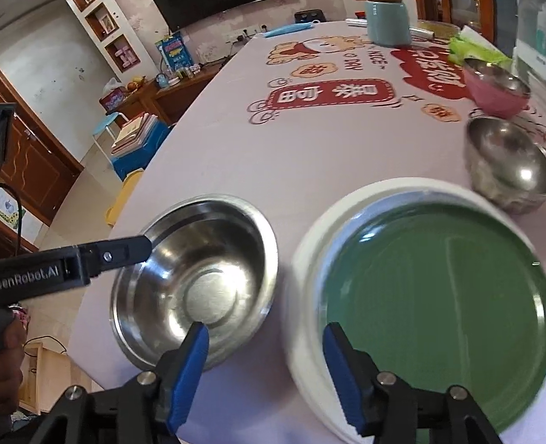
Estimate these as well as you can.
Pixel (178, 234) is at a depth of 23cm.
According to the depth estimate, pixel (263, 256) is 18cm from the camera.
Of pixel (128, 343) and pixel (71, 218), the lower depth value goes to pixel (128, 343).
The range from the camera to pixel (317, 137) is 31cm.
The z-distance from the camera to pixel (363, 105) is 34cm.
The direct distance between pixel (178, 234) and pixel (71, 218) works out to 272cm.
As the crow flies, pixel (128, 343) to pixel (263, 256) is 12cm.
